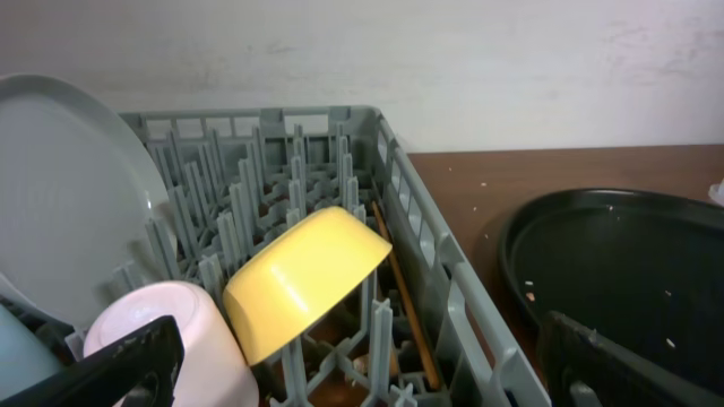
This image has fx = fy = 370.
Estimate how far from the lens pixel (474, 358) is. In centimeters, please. Close to 20.9 centimeters.
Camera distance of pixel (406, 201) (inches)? The depth is 13.7 inches.
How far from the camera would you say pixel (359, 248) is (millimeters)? Depth: 212 millimeters.
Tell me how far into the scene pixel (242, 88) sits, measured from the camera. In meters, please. Depth: 0.560 meters.
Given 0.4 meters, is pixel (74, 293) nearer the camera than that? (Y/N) Y
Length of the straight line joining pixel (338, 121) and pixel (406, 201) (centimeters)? Best guess: 22.6 centimeters.
